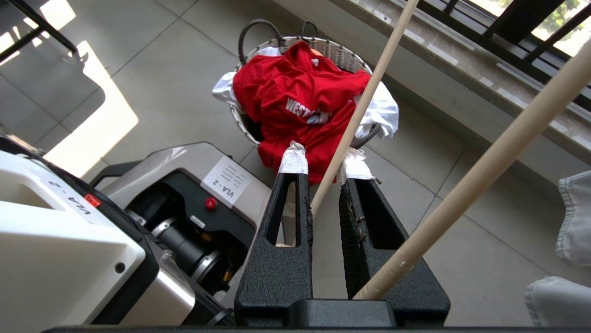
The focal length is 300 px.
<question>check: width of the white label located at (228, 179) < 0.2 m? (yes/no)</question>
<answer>yes</answer>
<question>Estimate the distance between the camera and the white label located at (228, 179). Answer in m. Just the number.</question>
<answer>0.753</answer>
